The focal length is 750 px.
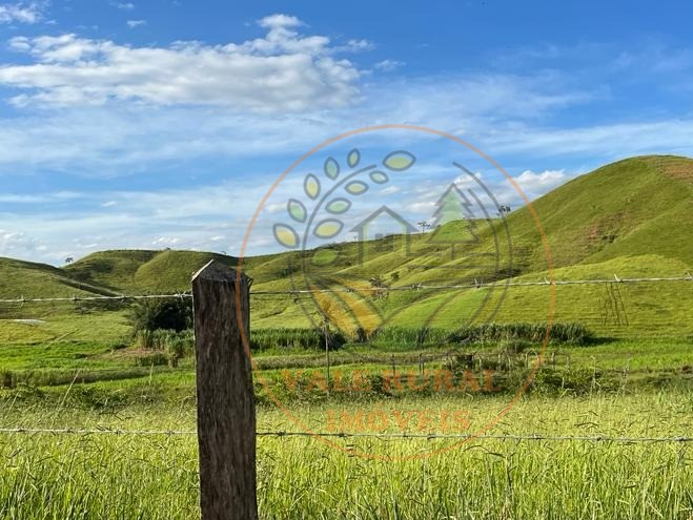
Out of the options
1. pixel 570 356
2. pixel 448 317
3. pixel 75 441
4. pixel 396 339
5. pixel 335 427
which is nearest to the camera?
pixel 75 441

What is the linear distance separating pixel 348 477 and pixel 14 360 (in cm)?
5178

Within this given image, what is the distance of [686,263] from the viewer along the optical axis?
69.4 meters

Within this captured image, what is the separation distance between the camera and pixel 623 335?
1934 inches

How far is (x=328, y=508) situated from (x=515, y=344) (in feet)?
120

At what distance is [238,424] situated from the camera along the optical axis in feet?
8.99

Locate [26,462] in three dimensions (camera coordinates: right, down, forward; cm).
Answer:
(-186, 119, 443)

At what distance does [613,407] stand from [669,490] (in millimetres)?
4086

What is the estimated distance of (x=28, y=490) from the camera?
4256 mm

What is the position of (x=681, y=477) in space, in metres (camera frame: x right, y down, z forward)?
(1.77, 1.15, 3.80)

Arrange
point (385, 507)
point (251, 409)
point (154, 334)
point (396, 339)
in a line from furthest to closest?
point (154, 334) → point (396, 339) → point (385, 507) → point (251, 409)

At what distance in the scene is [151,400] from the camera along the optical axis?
23.1 m

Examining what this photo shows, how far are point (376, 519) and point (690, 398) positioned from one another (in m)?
9.89

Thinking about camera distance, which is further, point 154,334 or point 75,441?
point 154,334

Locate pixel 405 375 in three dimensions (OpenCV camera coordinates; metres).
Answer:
(1.76, 3.45, 21.99)

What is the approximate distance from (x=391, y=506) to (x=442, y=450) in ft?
4.43

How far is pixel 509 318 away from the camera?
4696 cm

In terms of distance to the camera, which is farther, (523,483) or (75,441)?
(75,441)

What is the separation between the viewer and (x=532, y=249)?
74.8 metres

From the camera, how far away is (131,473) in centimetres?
464

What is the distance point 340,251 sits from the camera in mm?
7702

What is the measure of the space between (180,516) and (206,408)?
1.33 meters

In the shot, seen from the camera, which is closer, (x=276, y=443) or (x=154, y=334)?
(x=276, y=443)
